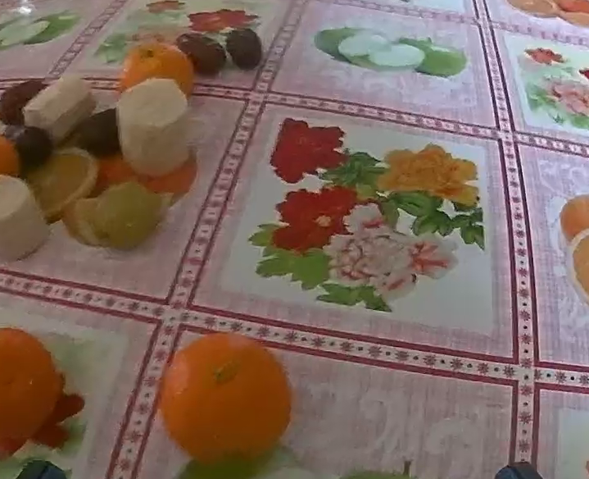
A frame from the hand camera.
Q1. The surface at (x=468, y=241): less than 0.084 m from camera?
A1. nope

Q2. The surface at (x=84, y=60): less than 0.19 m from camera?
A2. nope

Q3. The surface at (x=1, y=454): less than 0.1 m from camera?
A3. nope

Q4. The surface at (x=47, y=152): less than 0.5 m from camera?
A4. yep

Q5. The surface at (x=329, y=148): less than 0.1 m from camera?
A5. nope

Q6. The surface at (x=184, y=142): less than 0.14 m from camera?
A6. nope

